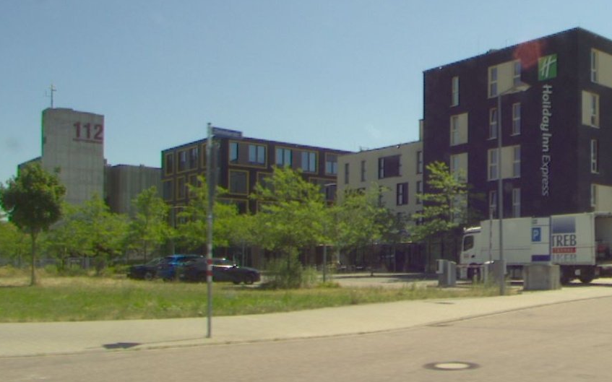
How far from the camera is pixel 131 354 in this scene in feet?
37.5

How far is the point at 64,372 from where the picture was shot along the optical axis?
9.75 meters

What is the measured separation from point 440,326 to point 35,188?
2699cm

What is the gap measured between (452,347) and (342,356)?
205 centimetres

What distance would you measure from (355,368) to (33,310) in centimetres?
1331

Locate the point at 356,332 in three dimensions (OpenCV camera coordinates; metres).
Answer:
(1.03, 2.78, 14.46)

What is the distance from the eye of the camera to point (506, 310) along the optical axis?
19.4 metres

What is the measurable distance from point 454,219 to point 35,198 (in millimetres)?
23766

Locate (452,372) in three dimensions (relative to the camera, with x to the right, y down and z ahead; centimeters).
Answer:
(183, 221, 868)

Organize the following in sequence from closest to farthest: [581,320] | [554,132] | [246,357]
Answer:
[246,357], [581,320], [554,132]

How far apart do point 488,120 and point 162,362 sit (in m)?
45.3

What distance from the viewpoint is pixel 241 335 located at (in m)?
13.9

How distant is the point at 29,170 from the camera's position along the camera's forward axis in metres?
38.6

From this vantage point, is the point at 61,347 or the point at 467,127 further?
the point at 467,127

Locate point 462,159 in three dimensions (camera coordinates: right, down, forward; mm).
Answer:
(12144, -2459, 54484)

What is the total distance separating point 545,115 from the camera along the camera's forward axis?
4761cm

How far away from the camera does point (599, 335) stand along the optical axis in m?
12.9

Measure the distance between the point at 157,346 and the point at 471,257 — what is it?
28509 mm

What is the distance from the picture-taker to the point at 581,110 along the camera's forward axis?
4546cm

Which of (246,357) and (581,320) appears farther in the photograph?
(581,320)

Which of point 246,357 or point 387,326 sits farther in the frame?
point 387,326

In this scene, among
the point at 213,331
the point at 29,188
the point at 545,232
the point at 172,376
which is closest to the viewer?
the point at 172,376

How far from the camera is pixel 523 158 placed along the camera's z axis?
161 feet
